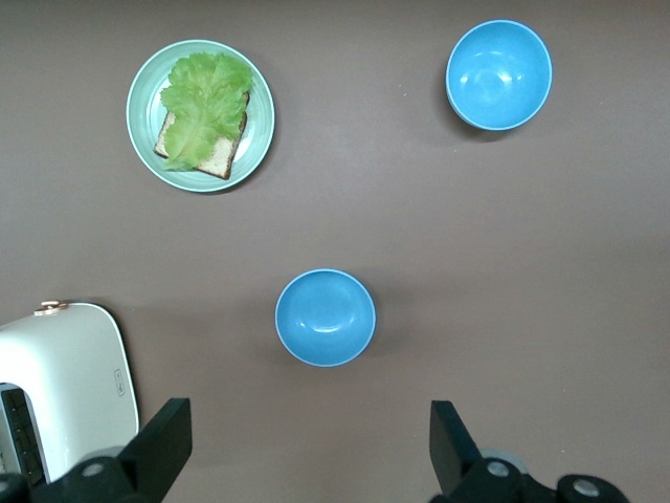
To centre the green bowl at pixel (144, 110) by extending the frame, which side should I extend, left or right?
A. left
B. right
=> A
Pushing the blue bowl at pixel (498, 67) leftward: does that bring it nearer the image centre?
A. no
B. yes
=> B
